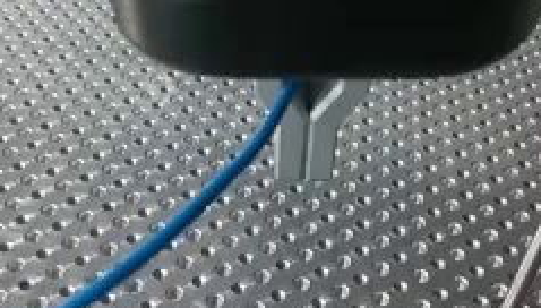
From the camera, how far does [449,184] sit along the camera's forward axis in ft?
1.398

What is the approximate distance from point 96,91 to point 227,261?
0.566ft

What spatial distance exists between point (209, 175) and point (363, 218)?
0.304ft

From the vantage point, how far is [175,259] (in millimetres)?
353

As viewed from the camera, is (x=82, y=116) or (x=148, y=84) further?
(x=148, y=84)

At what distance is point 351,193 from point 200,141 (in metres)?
0.100

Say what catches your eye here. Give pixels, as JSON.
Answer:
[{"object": "blue cable", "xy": [146, 252]}]

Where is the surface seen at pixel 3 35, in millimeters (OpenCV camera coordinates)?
(-199, -89, 507)

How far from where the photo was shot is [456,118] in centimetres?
47.9

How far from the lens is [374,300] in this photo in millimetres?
350

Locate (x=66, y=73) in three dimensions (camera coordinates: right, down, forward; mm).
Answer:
(-142, -56, 475)

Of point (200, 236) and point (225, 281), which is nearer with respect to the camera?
point (225, 281)

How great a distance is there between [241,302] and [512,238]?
0.160 metres

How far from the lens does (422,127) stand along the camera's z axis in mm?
464

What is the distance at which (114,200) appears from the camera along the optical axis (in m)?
0.382

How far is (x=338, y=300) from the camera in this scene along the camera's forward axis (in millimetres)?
343

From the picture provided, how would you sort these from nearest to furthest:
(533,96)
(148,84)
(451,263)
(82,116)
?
1. (451,263)
2. (82,116)
3. (148,84)
4. (533,96)

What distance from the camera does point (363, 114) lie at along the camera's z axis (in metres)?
0.471
